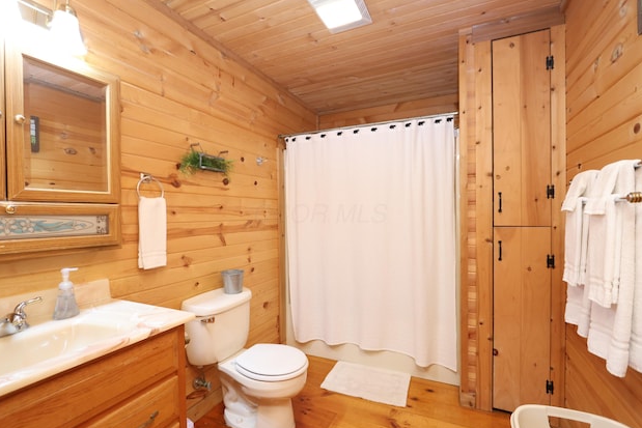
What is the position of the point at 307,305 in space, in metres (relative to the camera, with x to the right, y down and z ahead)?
(-0.12, 0.79, 2.62)

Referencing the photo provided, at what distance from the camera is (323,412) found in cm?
191

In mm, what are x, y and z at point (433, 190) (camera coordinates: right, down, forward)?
(815, -174, 2184)

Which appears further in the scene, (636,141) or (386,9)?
(386,9)

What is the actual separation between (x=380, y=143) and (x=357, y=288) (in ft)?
3.84

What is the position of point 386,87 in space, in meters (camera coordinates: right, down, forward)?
(0.59, -1.14, 2.70)

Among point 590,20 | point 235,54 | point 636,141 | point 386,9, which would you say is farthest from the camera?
point 235,54

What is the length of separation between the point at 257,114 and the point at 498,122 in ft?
5.58

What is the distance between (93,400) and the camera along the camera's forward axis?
2.88 feet

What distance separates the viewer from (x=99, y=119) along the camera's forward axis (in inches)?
52.1

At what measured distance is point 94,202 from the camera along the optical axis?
1274 millimetres

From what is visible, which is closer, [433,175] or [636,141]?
[636,141]

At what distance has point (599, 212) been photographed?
110cm

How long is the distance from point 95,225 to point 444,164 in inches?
81.7

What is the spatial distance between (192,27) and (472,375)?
2795 mm

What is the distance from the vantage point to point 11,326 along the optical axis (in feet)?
3.31

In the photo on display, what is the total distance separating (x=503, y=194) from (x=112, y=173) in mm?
2102

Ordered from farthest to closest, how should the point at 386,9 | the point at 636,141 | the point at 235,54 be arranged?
the point at 235,54 > the point at 386,9 > the point at 636,141

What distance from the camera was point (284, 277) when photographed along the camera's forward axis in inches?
107

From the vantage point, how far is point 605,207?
3.54ft

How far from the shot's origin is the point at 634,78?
3.56 ft

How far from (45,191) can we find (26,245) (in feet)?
0.66

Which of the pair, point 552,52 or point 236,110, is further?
point 236,110
